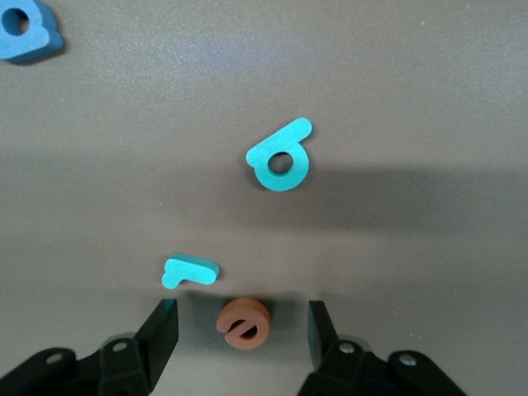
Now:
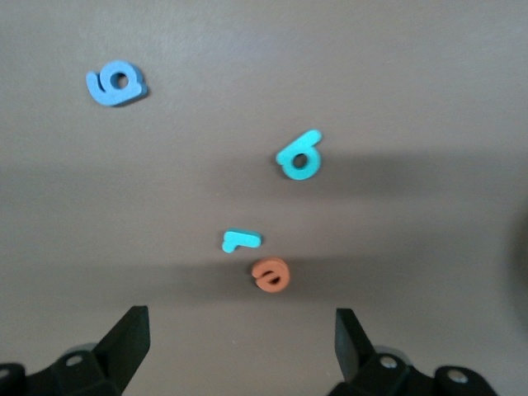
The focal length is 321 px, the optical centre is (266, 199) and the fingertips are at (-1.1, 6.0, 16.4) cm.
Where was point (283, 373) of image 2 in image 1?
out of view
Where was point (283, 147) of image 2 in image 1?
[257, 141]
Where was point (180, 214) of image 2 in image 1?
[106, 229]
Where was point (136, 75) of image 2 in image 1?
[42, 16]
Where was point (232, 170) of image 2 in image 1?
[182, 170]
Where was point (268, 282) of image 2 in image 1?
[239, 336]
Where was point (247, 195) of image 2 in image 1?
[203, 207]
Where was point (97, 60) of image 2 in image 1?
out of view
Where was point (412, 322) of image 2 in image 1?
out of view
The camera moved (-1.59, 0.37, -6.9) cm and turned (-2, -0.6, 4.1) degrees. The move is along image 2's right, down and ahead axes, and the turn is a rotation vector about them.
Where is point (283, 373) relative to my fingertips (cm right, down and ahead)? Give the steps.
Same point in image 1: out of view, so can't triangulate
Estimated depth ≈ 26.5 cm
Right of the camera = (x − centre x) × depth ÷ focal length = (283 − 266) × 26.5 ÷ 321 = 1.4 cm
Down from the camera = (y − centre y) × depth ÷ focal length = (373 − 199) × 26.5 ÷ 321 = 14.4 cm
From the fingertips = (right, down, depth) − fingertips = (1.4, 14.4, 26.5) − (-1.1, 6.0, 16.4) = (2.5, 8.4, 10.1) cm
Between the fingers? no
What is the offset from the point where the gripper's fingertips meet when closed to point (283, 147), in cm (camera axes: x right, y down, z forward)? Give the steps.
Same point in image 1: (257, 141)
Lens distortion: small
With the camera's turn undone = (257, 141) rotated by (2, 0.6, -4.1) degrees = (256, 130)
Shift in x = 256 − 283 = -27 px
Pixels from centre = 256 − 266 = -10 px
Depth = (focal length × move right − pixels from centre × move ahead) ÷ shift = (321 × (-1.59) − (-10) × (-6.9)) ÷ (-27) = (-510.39 − 69) ÷ (-27) = -579.39 ÷ (-27) = 21.5 cm
Right of the camera = (x − centre x) × depth ÷ focal length = (283 − 266) × 21.5 ÷ 321 = 1.1 cm
Down from the camera = (y − centre y) × depth ÷ focal length = (147 − 199) × 21.5 ÷ 321 = -3.5 cm
From the fingertips = (right, down, depth) − fingertips = (1.1, -3.5, 21.5) − (-1.1, 6.0, 16.4) = (2.2, -9.5, 5.1) cm
Between the fingers? no
